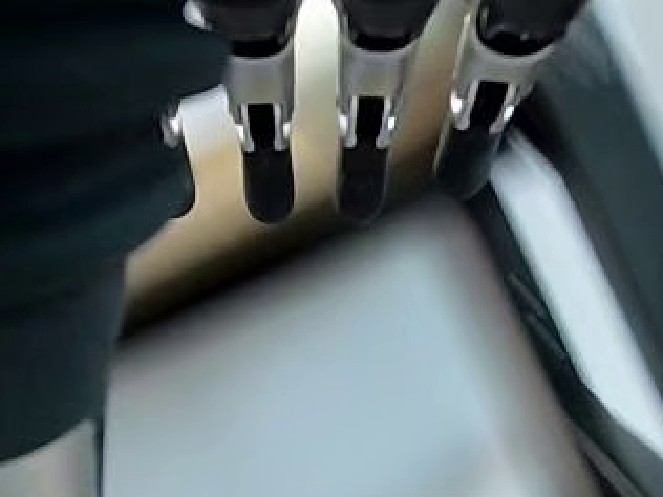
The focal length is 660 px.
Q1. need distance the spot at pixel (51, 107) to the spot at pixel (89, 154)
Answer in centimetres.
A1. Around 0.6 centimetres.

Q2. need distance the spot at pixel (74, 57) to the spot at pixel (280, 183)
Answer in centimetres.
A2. Around 11.5 centimetres.

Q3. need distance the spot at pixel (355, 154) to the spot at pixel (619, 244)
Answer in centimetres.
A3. Around 12.3 centimetres.

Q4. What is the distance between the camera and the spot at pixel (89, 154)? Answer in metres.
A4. Around 0.061 metres.

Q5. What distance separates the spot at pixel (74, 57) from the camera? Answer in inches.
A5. Around 2.2 inches.

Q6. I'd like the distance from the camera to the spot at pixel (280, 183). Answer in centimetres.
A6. Around 17.0 centimetres.

